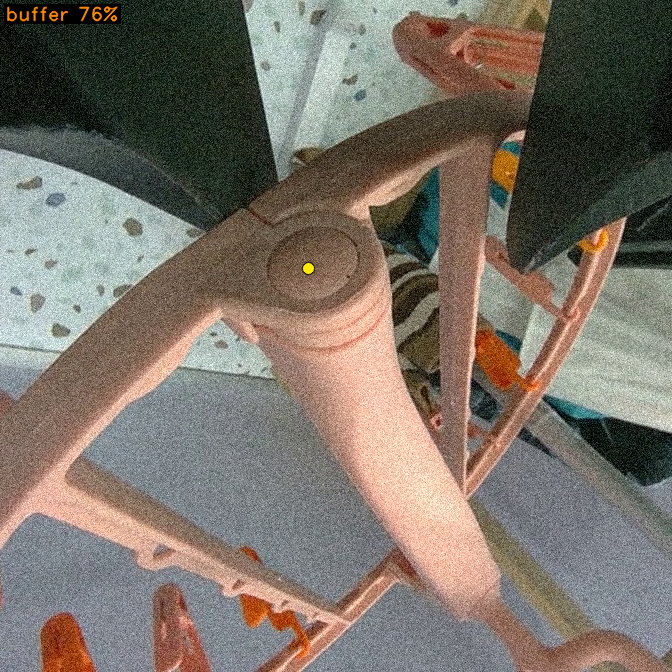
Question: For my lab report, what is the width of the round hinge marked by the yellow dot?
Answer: approx. 1.6 centimetres

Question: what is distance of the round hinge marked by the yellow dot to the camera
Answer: approx. 10.1 centimetres

